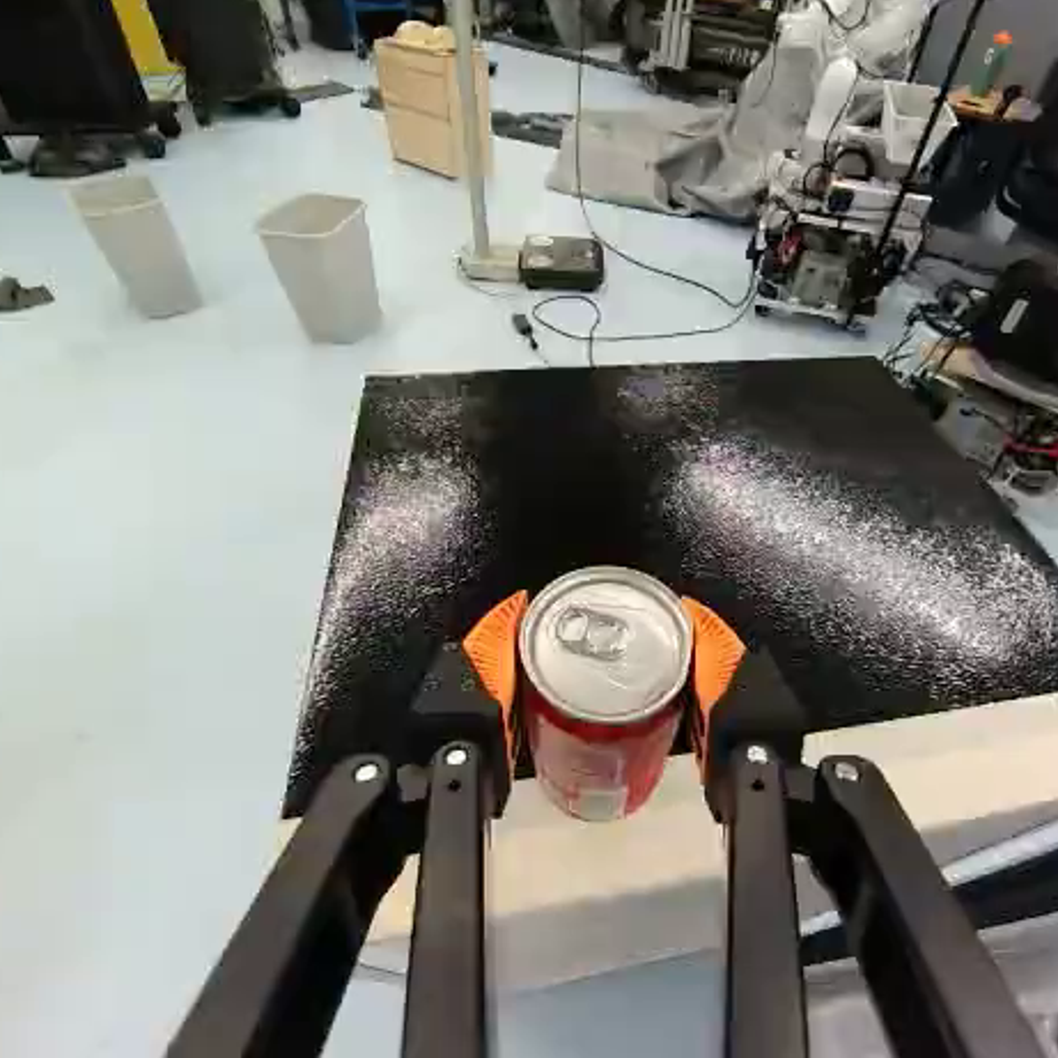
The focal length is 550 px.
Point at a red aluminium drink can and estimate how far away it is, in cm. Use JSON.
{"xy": [607, 632], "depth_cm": 16.2}
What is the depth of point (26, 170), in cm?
287.3
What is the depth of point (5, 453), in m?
1.464
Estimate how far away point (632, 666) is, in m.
0.154
